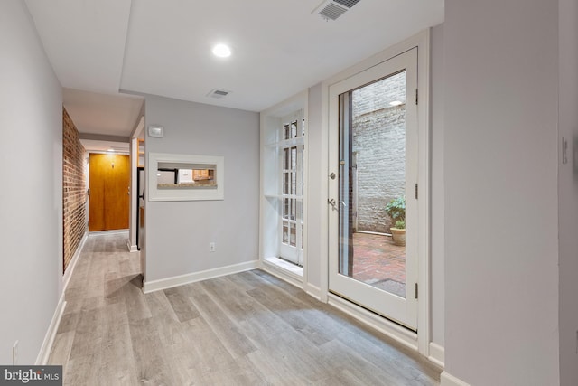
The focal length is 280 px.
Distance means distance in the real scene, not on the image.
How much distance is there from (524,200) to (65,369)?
2.84 meters

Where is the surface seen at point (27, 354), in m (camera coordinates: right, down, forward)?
(-1.47, 0.91, 1.58)

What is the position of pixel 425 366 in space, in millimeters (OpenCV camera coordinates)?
(907, 1150, 1863)

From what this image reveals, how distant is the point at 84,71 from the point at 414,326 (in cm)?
346

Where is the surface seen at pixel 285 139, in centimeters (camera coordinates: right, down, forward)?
(-4, -75, 393)

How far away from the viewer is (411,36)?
2.03 meters

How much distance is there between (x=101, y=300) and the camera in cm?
298

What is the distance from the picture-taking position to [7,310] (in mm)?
1292

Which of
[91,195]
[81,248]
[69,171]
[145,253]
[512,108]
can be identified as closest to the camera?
[512,108]

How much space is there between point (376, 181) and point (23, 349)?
2.54 m

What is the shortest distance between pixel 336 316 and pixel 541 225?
70.9 inches

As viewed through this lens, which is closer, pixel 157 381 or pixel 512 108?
pixel 512 108

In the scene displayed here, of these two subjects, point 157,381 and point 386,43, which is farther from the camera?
point 386,43

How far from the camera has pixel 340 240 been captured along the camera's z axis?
9.11 ft

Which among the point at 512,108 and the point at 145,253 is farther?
the point at 145,253

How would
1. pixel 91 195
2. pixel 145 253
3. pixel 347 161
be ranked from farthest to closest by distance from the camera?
pixel 91 195 > pixel 145 253 > pixel 347 161

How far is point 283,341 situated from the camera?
2188 mm

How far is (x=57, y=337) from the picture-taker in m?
2.23

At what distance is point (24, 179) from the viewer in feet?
5.17

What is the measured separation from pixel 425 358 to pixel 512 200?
1.28 m

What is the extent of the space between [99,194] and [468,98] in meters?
8.34

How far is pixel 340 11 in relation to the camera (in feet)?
5.65

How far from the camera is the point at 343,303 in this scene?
8.80 feet
